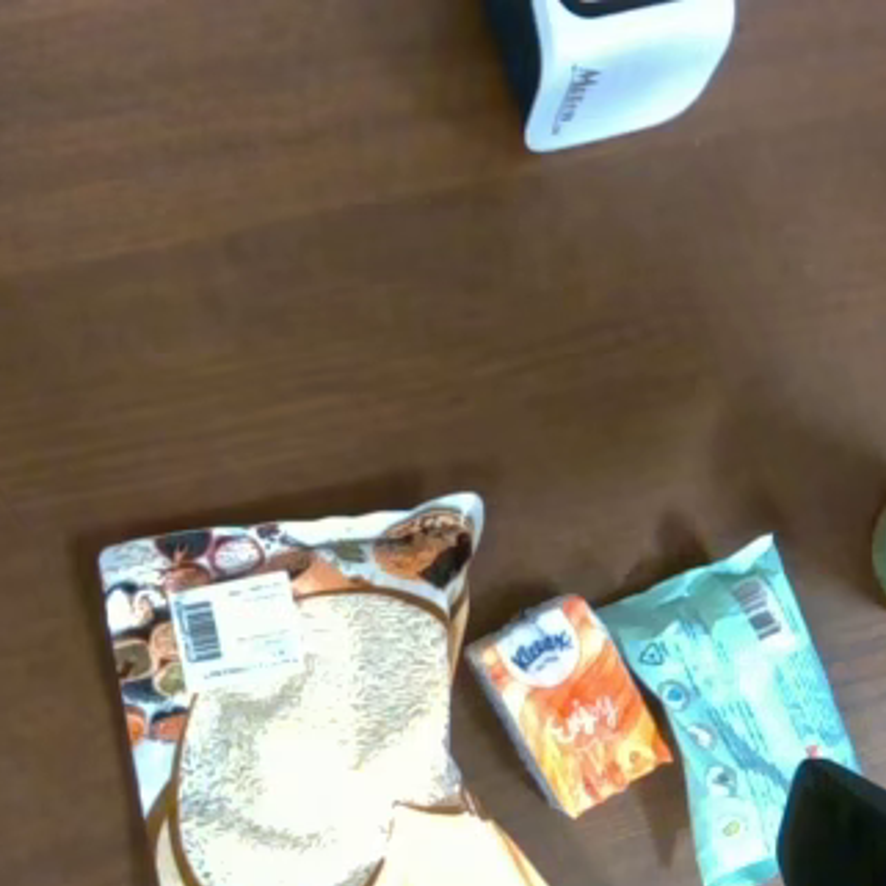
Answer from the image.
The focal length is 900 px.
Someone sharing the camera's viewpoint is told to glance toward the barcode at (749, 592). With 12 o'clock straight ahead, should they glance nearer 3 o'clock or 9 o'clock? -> 3 o'clock
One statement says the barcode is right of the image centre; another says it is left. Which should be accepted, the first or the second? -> the first
